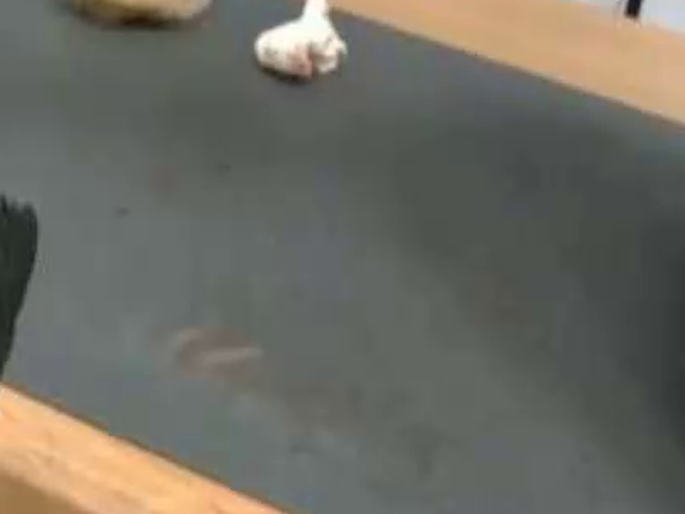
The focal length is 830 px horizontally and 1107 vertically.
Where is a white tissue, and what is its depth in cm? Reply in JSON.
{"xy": [304, 48], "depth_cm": 45.6}
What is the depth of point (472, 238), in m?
0.369
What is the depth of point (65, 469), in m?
0.229
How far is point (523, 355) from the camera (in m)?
0.307
